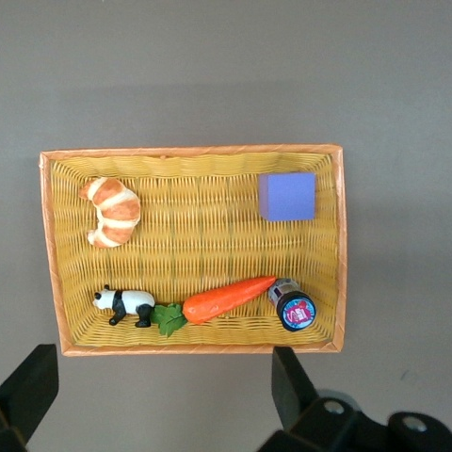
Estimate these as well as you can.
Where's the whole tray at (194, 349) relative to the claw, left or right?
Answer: right
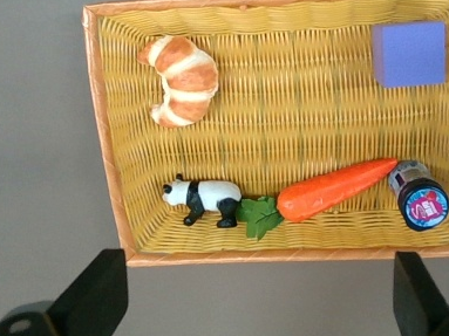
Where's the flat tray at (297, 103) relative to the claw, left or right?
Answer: right
